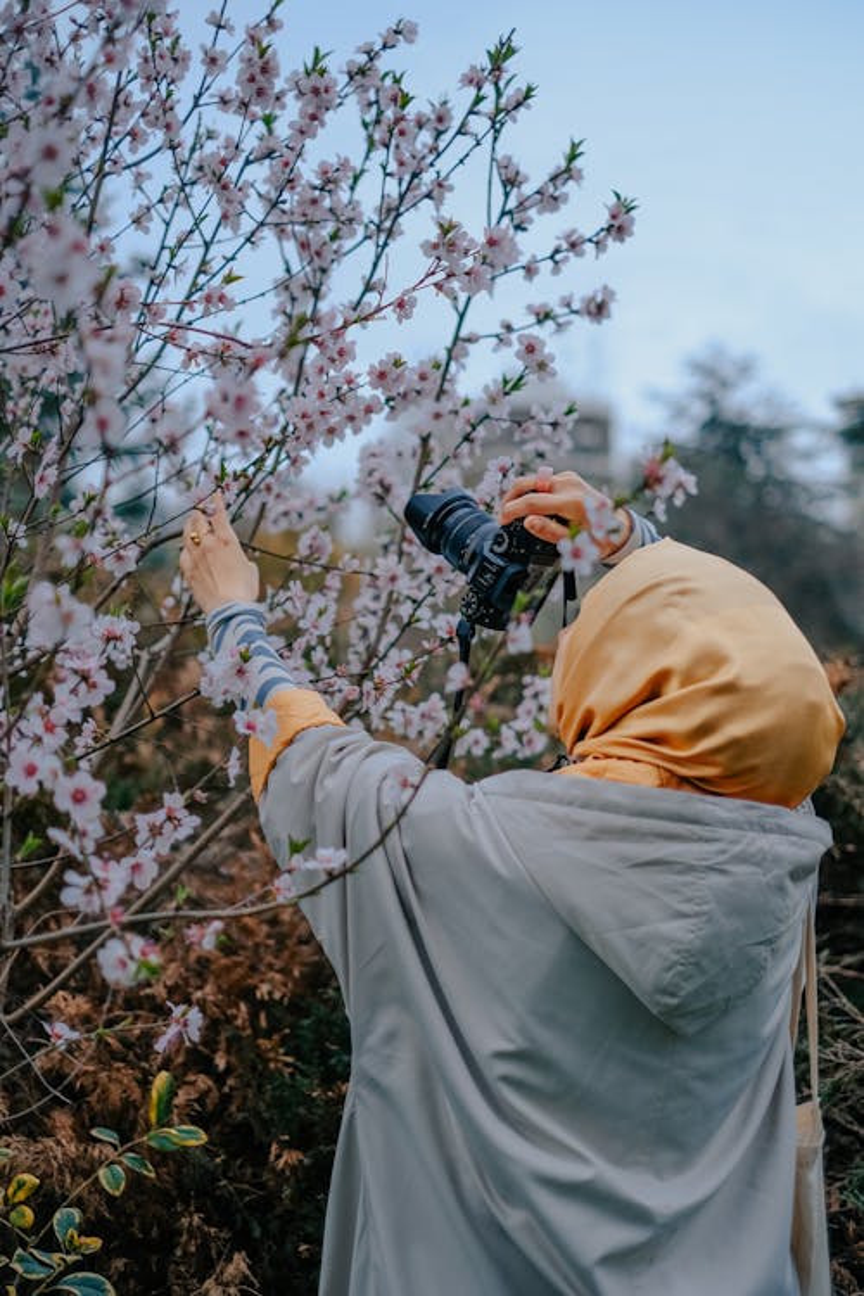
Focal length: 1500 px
1. How far from the camera would you say the hood is in metres? A rough figure will do.
Maybe 1.2 m.
2. When you look at this photo, can you tell me which of the two, the spot at (x=501, y=61) or the yellow hijab, is positioned farther away from the camera that took it?
The spot at (x=501, y=61), I'd say.
3. What is the true 3D distance from the black dslr camera at (x=479, y=552) to the yellow hijab at (x=693, y=681) in metres? A rough figure will do.
approx 0.3 m
4. Measure the straight-line distance from the striped shirt cuff at (x=251, y=648) to the hood at (x=664, y=882). In metres, please. A rough figure will do.
About 0.4 m apart.
